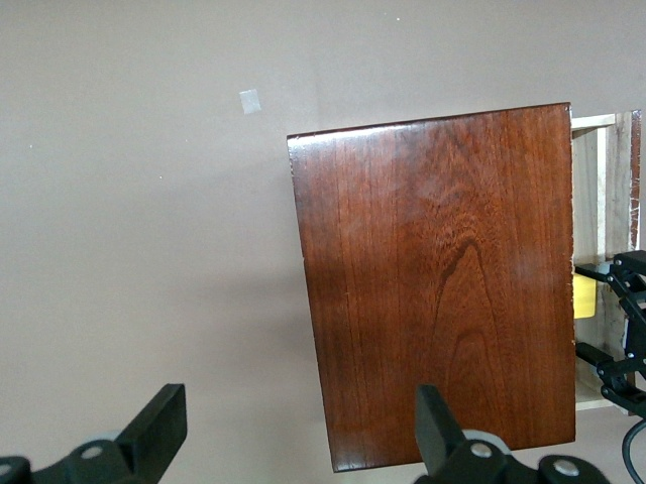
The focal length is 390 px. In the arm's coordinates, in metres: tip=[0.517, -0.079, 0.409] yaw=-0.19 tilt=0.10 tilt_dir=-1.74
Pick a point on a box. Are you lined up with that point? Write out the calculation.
Box: pixel (435, 283)
Where the gripper would land: (314, 270)
Offset right in the image: about 0.115 m
Offset up in the image: about -0.017 m
Image right, in the arm's axes = (cos(yaw), sin(yaw)) = (cos(-0.19), sin(-0.19)) = (0.982, -0.189)
Image up, in the arm's axes = (-sin(yaw), cos(yaw)) = (0.189, 0.982)
Move = offset right * image right + offset up * image up = 0.115 * (0.982, -0.189) + (-0.017) * (0.189, 0.982) = (0.110, -0.038) m
Target = tip + move = (0.517, -0.079) + (0.110, -0.038) = (0.627, -0.117) m
Length of the move = sqrt(0.110^2 + (-0.038)^2) = 0.116 m
Lined up (within 0.02 m)? 0.116 >= 0.02, so no
